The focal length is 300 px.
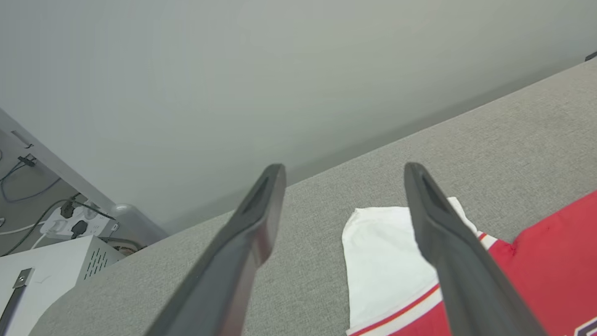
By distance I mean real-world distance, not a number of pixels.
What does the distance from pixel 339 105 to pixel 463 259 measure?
1.717 ft

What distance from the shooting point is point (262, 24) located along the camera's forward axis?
0.432 meters

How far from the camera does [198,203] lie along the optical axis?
677mm

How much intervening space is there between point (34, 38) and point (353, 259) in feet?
1.535

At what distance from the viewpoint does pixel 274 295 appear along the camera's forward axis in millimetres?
308

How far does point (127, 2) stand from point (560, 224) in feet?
1.804

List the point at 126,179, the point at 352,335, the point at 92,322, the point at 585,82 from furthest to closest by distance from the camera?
1. the point at 126,179
2. the point at 585,82
3. the point at 92,322
4. the point at 352,335

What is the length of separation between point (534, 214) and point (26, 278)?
0.918 meters

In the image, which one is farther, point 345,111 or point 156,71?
point 345,111

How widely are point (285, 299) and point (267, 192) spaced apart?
24.2 cm

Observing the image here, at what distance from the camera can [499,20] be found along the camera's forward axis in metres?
0.507

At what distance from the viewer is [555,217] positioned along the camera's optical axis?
0.273 metres

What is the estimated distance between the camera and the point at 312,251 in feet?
1.077

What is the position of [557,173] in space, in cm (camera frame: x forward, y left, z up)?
(30.8, -29.5, -0.7)

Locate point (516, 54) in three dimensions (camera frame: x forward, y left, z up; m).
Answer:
(0.574, -0.464, 0.242)

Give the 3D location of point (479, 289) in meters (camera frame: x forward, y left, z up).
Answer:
(0.059, -0.038, -0.025)

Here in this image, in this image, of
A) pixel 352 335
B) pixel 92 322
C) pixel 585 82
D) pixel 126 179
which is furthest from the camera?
pixel 126 179

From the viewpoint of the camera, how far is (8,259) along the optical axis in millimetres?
728

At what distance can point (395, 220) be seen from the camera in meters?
0.319

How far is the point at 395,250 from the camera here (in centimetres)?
29.8

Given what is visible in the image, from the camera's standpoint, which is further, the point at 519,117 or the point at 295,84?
the point at 295,84

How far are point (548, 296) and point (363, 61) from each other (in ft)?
1.367
